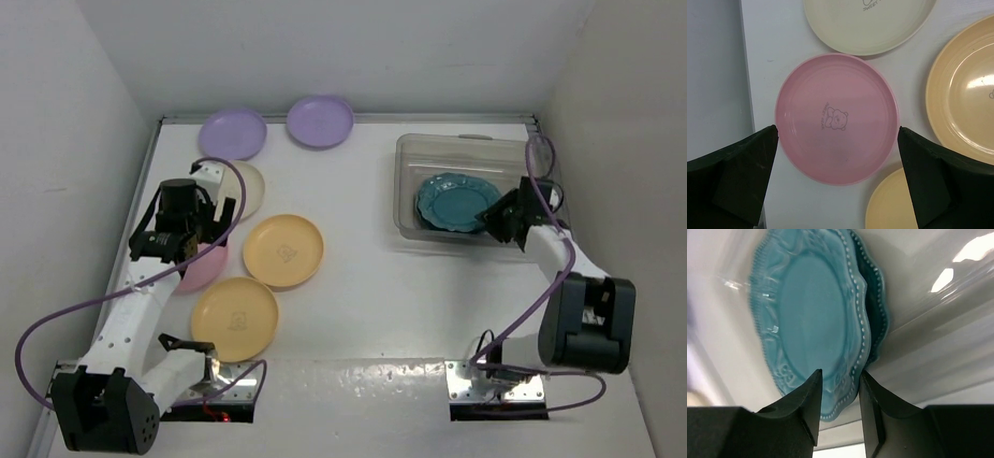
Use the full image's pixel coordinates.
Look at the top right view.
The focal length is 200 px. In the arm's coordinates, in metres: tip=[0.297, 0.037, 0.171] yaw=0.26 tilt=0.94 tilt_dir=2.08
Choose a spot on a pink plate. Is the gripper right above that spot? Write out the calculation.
Pink plate: at (836, 119)
Spot straight below the gripper: (877, 121)
Gap right in the image ≈ -0.066 m
Gap up in the image ≈ 0.003 m
Image right, in the arm's axes = (cos(yaw), sin(yaw)) = (cos(0.26), sin(0.26)) = (0.966, 0.257)
Image up, in the arm's axes = (-sin(yaw), cos(yaw)) = (-0.257, 0.966)
Move = gap right × image right + gap up × image up = -0.066 × (0.966, 0.257) + 0.003 × (-0.257, 0.966) = (-0.065, -0.014) m
Target = tip + move = (0.297, 0.037) + (-0.065, -0.014) = (0.232, 0.023) m
Distance to move = √((-0.065)² + (-0.014)²) = 0.066 m
Lined up (within 0.02 m)? 0.066 ≥ 0.02, so no
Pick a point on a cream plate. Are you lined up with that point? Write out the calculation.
Cream plate: at (871, 14)
Spot straight below the gripper: (877, 121)
Gap right in the image ≈ -0.005 m
Gap up in the image ≈ 0.159 m
Image right, in the arm's axes = (cos(yaw), sin(yaw)) = (cos(0.26), sin(0.26)) = (0.966, 0.257)
Image up, in the arm's axes = (-sin(yaw), cos(yaw)) = (-0.257, 0.966)
Move = gap right × image right + gap up × image up = -0.005 × (0.966, 0.257) + 0.159 × (-0.257, 0.966) = (-0.046, 0.152) m
Target = tip + move = (0.297, 0.037) + (-0.046, 0.152) = (0.251, 0.189) m
Distance to move = √((-0.046)² + 0.152²) = 0.159 m
Lined up (within 0.02 m)? 0.159 ≥ 0.02, so no
